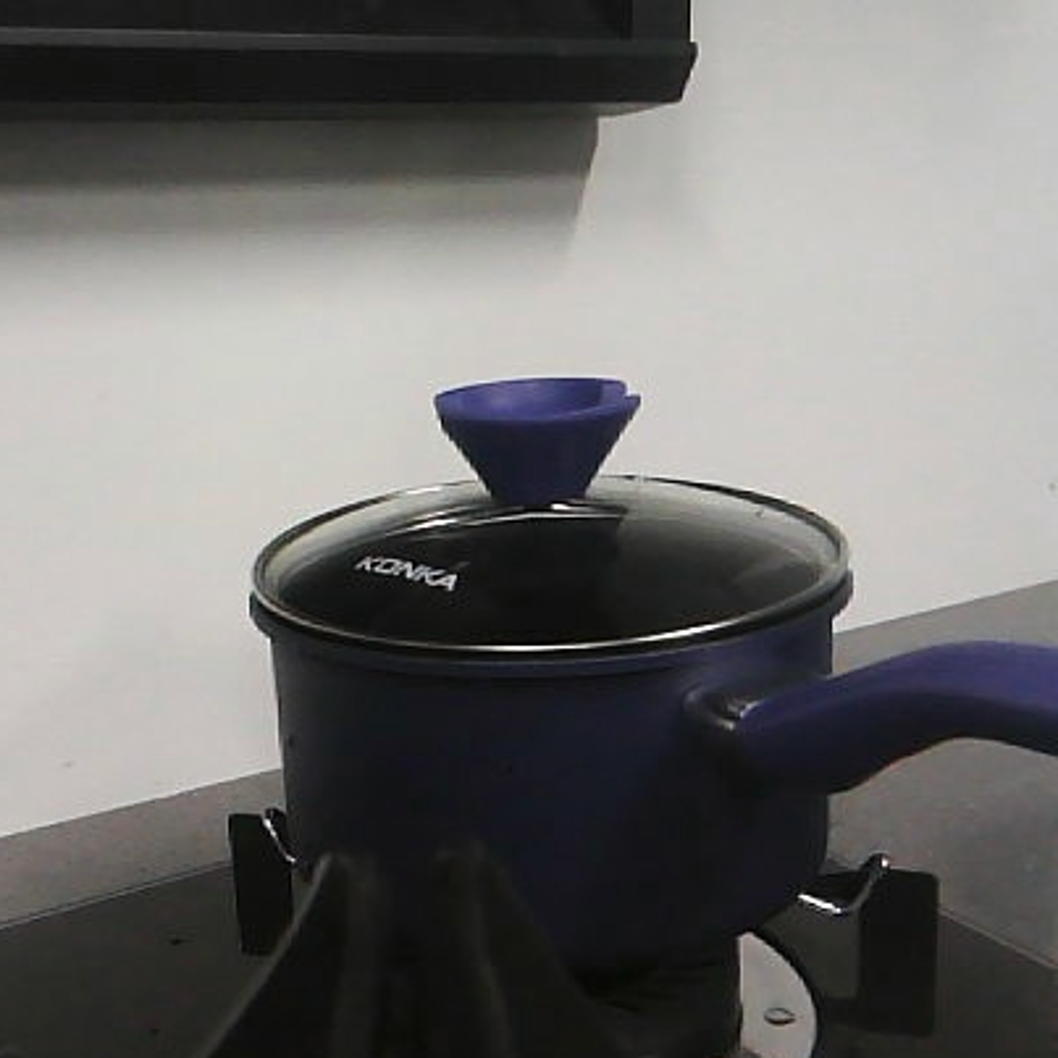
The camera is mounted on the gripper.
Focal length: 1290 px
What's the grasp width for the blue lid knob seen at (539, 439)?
43 millimetres

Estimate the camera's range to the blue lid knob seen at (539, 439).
342 millimetres

